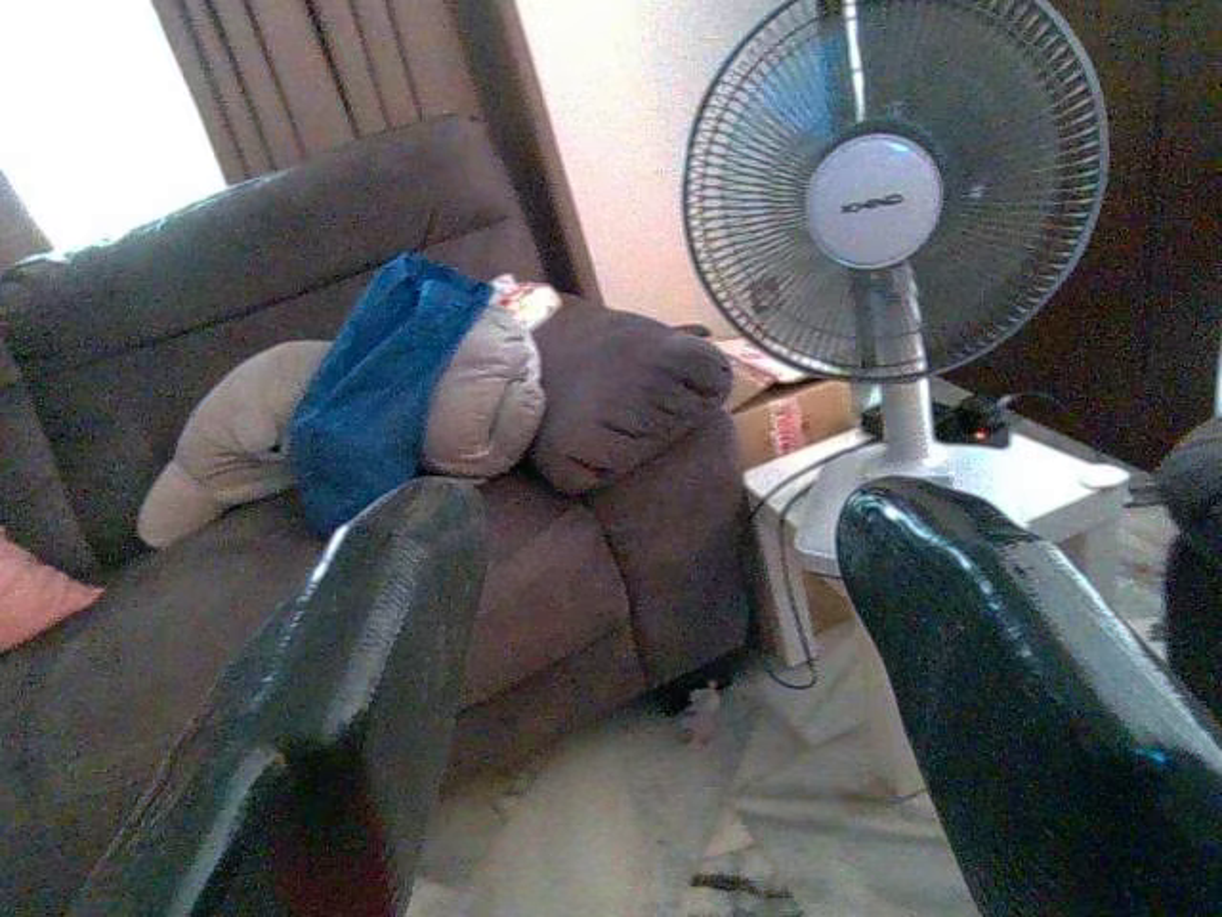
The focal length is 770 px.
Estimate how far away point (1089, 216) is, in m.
0.615
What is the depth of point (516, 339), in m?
1.046
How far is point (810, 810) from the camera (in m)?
0.972
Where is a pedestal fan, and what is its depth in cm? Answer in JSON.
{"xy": [898, 176], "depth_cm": 60.2}
